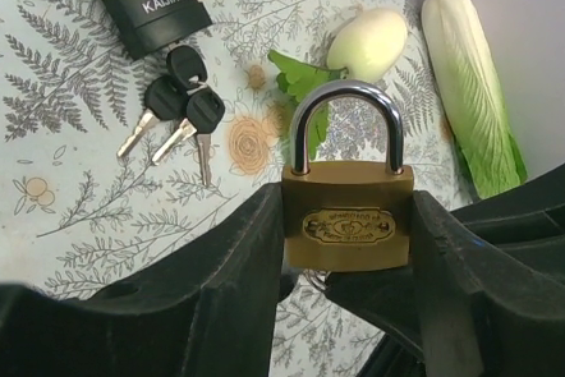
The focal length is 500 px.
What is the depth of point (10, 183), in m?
0.25
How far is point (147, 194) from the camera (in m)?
0.31
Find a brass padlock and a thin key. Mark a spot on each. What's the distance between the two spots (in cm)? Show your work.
Brass padlock: pixel (345, 207), depth ~ 13.7 cm
Thin key: pixel (184, 63), depth ~ 32.0 cm
Difference in the image plane ~ 12.5 cm
Depth difference = 32.0 - 13.7 = 18.3 cm
Straight-line distance = sqrt(difference in the image plane**2 + depth difference**2) = sqrt(12.5**2 + 18.3**2) = 22.2 cm
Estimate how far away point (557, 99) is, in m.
0.66
